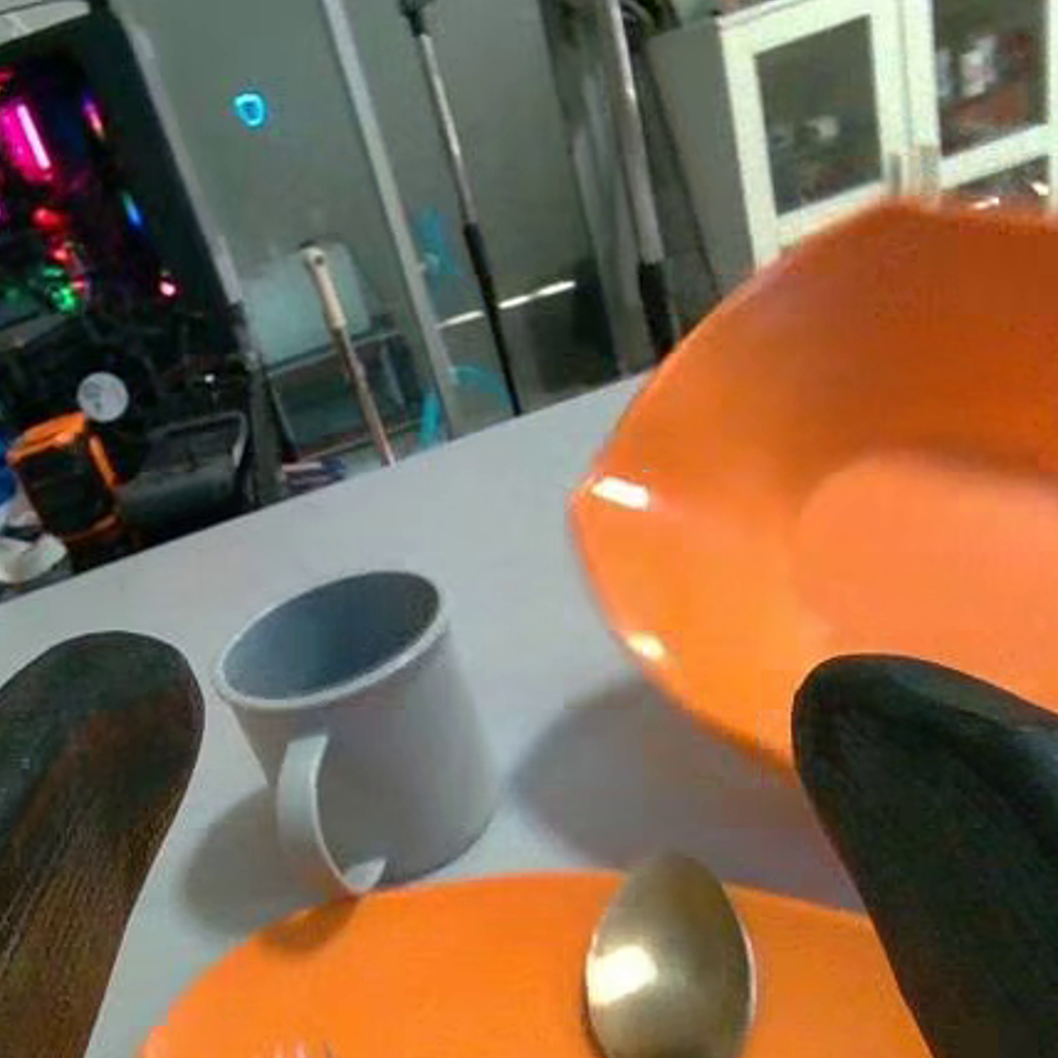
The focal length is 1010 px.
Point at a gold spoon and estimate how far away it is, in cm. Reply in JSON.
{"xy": [671, 955], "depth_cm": 26.0}
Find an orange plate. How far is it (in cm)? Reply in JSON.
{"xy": [918, 443], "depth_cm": 34.3}
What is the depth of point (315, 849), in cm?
30.0
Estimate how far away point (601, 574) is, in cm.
32.4
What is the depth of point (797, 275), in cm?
34.7
